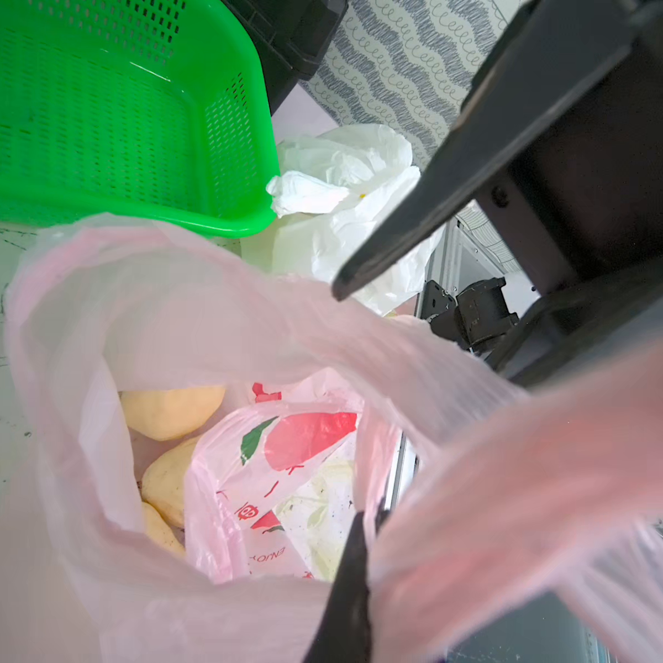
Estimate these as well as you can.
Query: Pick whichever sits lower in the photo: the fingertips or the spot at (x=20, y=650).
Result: The spot at (x=20, y=650) is lower in the photo.
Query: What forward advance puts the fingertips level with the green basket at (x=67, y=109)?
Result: Looks like 0.328 m.
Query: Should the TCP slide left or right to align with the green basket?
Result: Left for the green basket.
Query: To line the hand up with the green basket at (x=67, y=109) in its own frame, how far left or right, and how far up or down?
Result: Move 0.283 m left and 0.097 m up.
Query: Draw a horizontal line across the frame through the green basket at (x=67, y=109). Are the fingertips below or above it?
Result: In the frame, the fingertips are below the green basket at (x=67, y=109).
